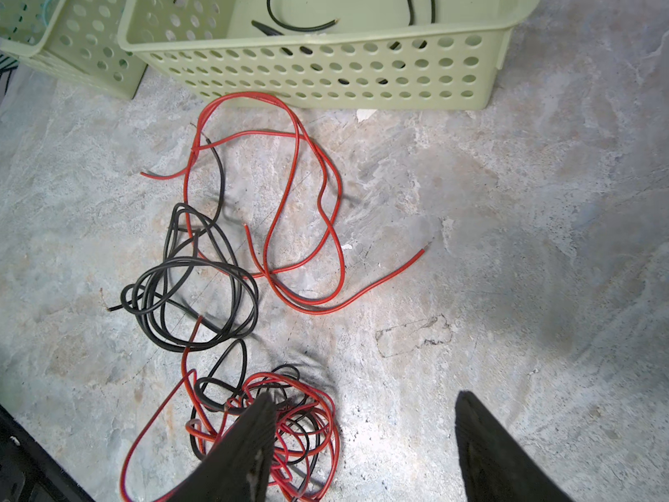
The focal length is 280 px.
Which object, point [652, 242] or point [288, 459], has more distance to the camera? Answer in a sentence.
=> My answer is point [288, 459].
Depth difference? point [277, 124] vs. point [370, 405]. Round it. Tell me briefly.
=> 7 cm more distance.
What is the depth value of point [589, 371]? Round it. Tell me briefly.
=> 16 cm from the camera.
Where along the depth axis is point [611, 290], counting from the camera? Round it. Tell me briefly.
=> Roughly 17 cm from the viewpoint.
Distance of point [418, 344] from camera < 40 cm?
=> Yes.
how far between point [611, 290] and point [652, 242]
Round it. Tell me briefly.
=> About 4 cm.
